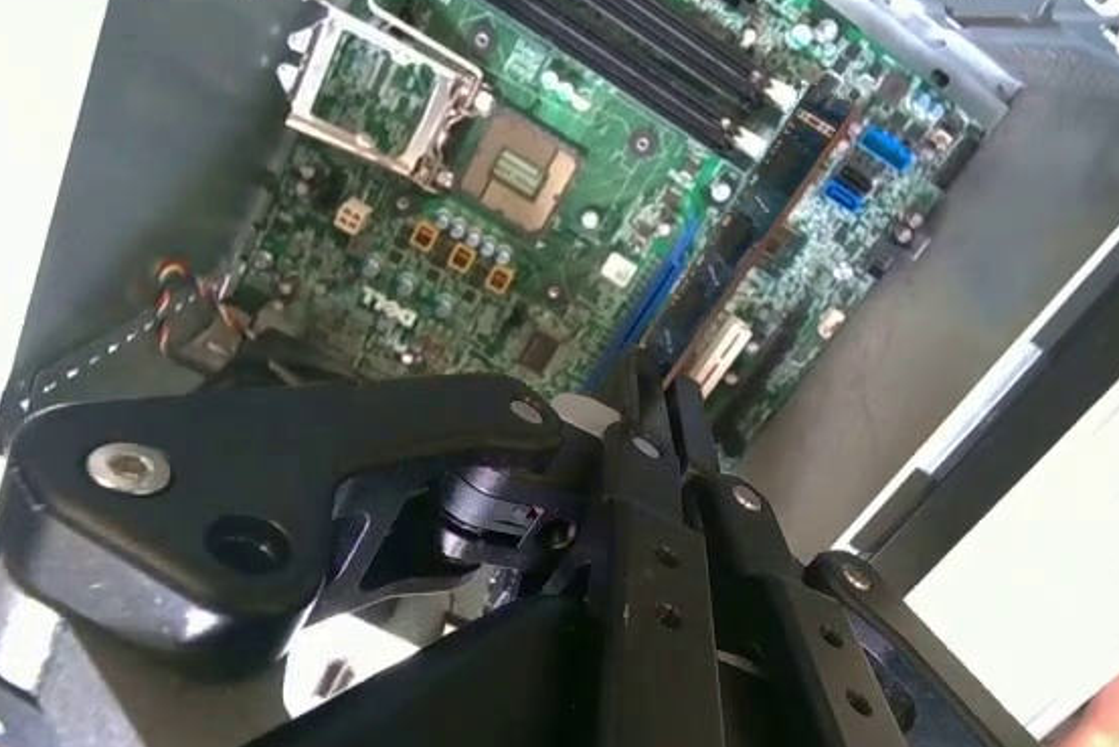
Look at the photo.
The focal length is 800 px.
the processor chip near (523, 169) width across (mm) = 40
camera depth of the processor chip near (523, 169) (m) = 0.339
